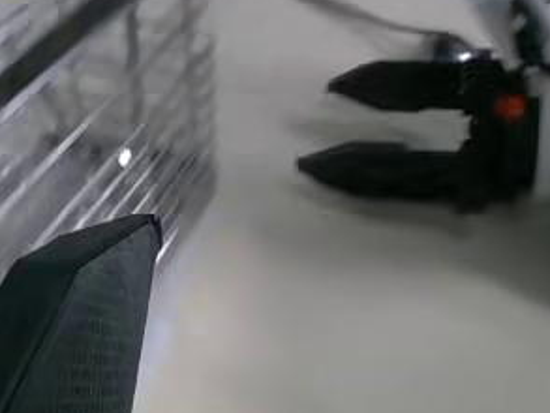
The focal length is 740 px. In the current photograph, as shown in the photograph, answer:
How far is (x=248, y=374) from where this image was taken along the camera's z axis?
27.4 centimetres

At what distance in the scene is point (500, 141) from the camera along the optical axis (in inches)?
12.83

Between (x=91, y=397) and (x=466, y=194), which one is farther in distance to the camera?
(x=466, y=194)

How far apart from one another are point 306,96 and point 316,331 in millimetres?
166

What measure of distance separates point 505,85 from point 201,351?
0.174 metres

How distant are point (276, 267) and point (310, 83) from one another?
14.7cm

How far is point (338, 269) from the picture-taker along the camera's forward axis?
31.5 cm

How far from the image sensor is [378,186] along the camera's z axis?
0.344 meters

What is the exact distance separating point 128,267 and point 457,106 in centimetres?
29.9

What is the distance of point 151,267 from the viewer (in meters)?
0.102

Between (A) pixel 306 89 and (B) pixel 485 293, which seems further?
(A) pixel 306 89

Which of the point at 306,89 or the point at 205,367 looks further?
the point at 306,89

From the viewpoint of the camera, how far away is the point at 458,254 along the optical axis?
0.324m

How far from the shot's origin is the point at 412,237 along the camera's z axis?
0.331 m

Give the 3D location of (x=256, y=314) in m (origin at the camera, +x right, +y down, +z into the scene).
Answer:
(-0.007, 0.042, 0.297)

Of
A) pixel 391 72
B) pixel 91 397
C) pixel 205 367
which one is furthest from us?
pixel 391 72

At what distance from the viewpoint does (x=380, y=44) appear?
0.463 meters

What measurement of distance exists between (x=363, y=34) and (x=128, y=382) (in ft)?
1.340

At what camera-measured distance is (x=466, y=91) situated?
0.337 meters

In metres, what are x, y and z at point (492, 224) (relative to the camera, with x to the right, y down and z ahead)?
(0.101, 0.008, 0.339)

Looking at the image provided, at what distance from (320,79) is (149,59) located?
0.184 m

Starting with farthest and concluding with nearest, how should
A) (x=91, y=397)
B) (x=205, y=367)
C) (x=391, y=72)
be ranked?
(x=391, y=72) → (x=205, y=367) → (x=91, y=397)

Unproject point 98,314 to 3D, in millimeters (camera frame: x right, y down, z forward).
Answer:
(-19, 11, 81)
